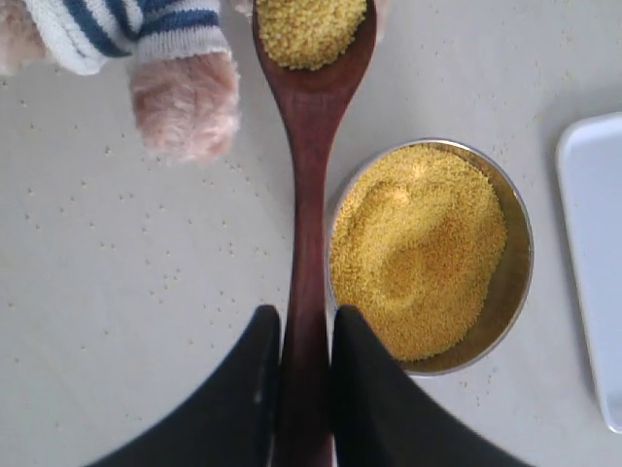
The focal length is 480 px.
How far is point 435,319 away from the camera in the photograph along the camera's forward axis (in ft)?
1.005

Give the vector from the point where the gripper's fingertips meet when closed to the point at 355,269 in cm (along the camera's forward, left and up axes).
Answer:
(16.4, -2.8, -0.2)

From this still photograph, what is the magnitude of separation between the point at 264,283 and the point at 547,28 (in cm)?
30.1

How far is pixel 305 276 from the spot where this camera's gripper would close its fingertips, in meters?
0.021

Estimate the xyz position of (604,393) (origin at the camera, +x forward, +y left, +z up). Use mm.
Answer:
(396, -242, -148)

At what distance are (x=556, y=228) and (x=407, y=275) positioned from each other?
0.534 feet

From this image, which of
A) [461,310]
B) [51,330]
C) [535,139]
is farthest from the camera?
[535,139]

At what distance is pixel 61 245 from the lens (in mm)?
285

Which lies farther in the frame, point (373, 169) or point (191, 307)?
point (191, 307)

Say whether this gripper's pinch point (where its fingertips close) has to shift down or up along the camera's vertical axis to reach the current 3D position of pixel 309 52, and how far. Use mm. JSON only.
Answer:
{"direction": "up", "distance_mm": 76}

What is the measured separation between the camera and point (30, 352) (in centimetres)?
28.0

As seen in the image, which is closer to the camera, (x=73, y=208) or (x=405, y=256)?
(x=73, y=208)

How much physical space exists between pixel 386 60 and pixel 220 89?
168 mm

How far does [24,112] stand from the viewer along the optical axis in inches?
10.95

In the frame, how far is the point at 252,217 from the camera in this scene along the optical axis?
31.8 centimetres

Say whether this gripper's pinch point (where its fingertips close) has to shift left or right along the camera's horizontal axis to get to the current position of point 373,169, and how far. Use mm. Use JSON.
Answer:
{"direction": "right", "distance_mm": 39}

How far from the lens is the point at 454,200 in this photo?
315mm

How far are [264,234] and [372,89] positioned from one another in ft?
0.420

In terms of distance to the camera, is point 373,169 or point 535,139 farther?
point 535,139

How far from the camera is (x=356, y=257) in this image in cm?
28.3

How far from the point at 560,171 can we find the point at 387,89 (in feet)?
0.519

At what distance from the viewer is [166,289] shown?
0.992 feet

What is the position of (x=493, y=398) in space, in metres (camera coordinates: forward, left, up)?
(0.375, -0.143, -0.143)

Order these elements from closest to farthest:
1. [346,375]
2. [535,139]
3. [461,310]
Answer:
1. [346,375]
2. [461,310]
3. [535,139]

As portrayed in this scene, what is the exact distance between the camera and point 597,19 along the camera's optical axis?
40.1 centimetres

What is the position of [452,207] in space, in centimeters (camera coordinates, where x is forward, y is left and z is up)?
(31.6, -9.4, 0.4)

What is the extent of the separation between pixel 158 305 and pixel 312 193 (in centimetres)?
21.6
